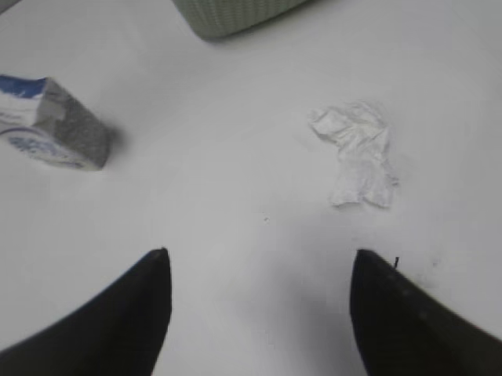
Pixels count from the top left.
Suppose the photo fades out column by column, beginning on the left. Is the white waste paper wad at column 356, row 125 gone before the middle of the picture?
no
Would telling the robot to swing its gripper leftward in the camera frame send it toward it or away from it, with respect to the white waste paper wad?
away from it
